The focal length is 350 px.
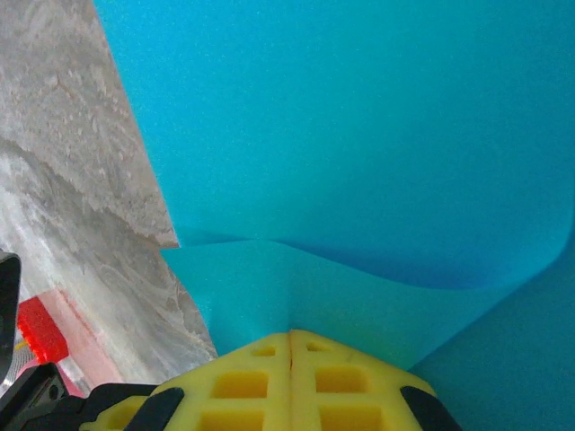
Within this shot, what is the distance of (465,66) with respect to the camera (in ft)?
0.164

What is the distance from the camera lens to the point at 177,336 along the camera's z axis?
14.7 centimetres

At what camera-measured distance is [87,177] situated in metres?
0.151

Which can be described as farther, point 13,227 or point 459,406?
point 13,227

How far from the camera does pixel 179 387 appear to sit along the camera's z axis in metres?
0.064

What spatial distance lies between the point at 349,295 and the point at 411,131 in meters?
0.036

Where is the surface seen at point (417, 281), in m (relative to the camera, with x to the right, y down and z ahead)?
(0.023, 0.012, 0.064)

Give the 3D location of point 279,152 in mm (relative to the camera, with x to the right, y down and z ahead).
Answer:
(-2, -14, 76)

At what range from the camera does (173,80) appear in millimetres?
89

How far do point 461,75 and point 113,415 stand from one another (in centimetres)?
13.7

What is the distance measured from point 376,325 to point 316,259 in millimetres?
19

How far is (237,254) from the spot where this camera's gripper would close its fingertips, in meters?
0.029

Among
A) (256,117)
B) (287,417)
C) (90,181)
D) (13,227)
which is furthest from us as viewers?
(13,227)

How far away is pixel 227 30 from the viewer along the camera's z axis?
0.073 m

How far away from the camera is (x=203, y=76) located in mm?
82

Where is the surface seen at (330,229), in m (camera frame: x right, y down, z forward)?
(0.009, 0.003, 0.074)

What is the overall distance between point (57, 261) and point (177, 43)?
0.221m

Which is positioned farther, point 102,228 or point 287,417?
point 102,228

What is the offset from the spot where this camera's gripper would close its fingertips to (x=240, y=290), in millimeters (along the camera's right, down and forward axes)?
(-15, -14, 8)

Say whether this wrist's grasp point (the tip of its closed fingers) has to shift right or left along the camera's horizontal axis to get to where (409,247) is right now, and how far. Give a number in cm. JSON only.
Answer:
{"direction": "right", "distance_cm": 2.1}

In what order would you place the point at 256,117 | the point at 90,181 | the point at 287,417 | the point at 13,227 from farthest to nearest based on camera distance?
the point at 13,227 → the point at 90,181 → the point at 256,117 → the point at 287,417

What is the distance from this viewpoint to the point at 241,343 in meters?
0.110

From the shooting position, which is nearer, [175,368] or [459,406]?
[459,406]

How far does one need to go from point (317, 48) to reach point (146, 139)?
0.217ft

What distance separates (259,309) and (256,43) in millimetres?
67

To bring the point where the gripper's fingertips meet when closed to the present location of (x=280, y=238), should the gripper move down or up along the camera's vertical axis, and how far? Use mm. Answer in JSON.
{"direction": "up", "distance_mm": 30}

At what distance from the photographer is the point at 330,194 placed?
0.236 feet
